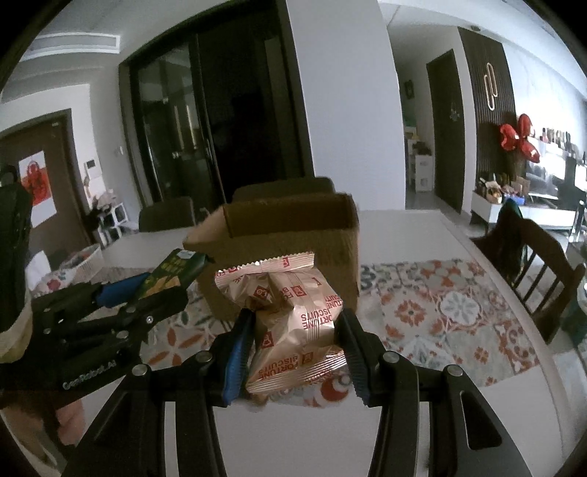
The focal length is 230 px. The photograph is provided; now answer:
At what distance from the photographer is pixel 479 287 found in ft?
1.017

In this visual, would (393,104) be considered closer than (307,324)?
No

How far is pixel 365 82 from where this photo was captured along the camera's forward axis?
40.59 inches

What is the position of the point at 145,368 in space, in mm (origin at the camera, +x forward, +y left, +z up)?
(60, 55, -42)

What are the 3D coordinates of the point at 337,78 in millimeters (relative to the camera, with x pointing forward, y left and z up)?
(1044, -240, 1042)

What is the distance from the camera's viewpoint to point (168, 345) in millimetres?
309

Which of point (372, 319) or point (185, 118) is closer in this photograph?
point (372, 319)

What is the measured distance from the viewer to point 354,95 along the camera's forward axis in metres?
1.087

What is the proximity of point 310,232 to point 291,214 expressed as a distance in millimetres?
153

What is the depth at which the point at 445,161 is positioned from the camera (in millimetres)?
2485

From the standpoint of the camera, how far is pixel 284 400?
0.222 metres

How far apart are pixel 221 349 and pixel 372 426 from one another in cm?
20.5

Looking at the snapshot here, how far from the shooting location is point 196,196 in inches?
68.01

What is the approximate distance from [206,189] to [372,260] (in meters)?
1.606

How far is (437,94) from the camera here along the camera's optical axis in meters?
2.145

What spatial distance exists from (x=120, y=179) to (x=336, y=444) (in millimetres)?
2407

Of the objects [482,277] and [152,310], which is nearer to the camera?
[152,310]

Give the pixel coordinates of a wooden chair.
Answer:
(536, 264)
